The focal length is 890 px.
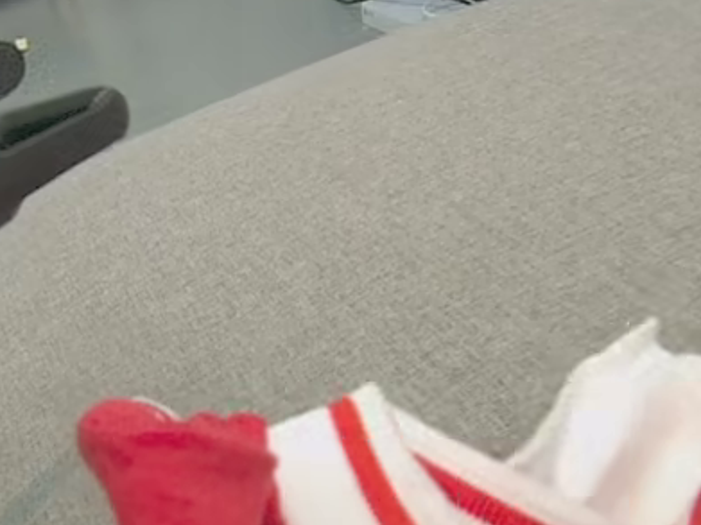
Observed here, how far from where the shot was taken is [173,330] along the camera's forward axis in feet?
0.937

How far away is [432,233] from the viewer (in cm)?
31.5

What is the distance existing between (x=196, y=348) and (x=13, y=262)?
0.381 ft

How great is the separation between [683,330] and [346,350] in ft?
0.293

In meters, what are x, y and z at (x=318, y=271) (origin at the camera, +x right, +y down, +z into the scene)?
(-0.011, 0.004, 0.303)

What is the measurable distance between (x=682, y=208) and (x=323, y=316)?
122 mm

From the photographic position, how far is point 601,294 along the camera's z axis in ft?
0.908

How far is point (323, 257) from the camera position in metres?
0.308

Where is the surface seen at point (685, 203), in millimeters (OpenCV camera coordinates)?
(105, -17, 317)

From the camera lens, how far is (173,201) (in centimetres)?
36.1

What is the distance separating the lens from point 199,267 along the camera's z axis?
1.035ft

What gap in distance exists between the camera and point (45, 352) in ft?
0.948

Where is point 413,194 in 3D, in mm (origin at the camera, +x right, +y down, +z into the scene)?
(21, -23, 339)

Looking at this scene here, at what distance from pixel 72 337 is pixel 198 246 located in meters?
0.060

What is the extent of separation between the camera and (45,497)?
0.762 ft

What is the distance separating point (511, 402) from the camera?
239mm
